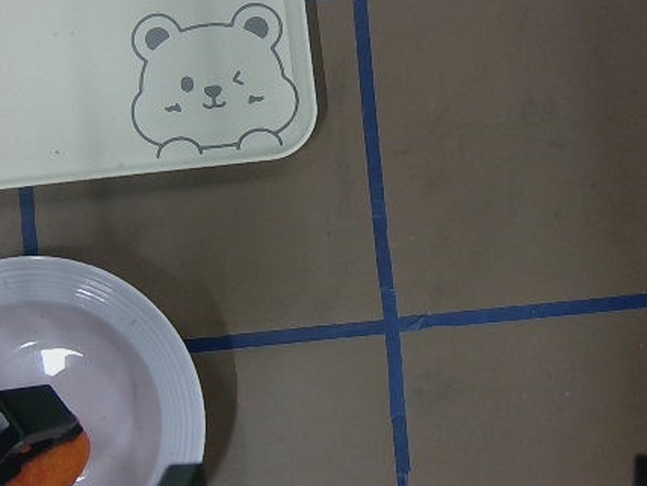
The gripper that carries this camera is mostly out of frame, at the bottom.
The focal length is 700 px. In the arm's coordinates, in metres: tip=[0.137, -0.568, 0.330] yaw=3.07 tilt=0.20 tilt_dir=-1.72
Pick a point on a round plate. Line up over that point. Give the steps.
Round plate: at (29, 320)
Where the gripper would land: (375, 346)
Gap right in the picture ≈ -0.230 m
Gap up in the picture ≈ 0.024 m
Picture right, in the arm's axes = (cos(yaw), sin(yaw)) = (cos(3.07), sin(3.07)) = (-0.997, 0.072)
Picture up, in the arm's axes = (-sin(yaw), cos(yaw)) = (-0.072, -0.997)
Move = gap right · picture right + gap up · picture up = -0.230 · (-0.997, 0.072) + 0.024 · (-0.072, -0.997) = (0.228, -0.040) m
New position = tip + move = (0.137, -0.568) + (0.228, -0.040) = (0.365, -0.608) m
Distance to move = √(0.228² + (-0.040)²) = 0.231 m
Already lined up (within 0.02 m)? 0.231 ≥ 0.02, so no
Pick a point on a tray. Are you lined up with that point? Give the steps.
Tray: at (92, 17)
Where the gripper would land: (375, 346)
Gap right in the picture ≈ -0.192 m
Gap up in the picture ≈ 0.231 m
Picture right, in the arm's axes = (cos(yaw), sin(yaw)) = (cos(3.07), sin(3.07)) = (-0.997, 0.072)
Picture up, in the arm's axes = (-sin(yaw), cos(yaw)) = (-0.072, -0.997)
Move = gap right · picture right + gap up · picture up = -0.192 · (-0.997, 0.072) + 0.231 · (-0.072, -0.997) = (0.175, -0.244) m
New position = tip + move = (0.137, -0.568) + (0.175, -0.244) = (0.312, -0.812) m
Distance to move = √(0.175² + (-0.244)²) = 0.300 m
Lined up (within 0.02 m)? 0.300 ≥ 0.02, so no
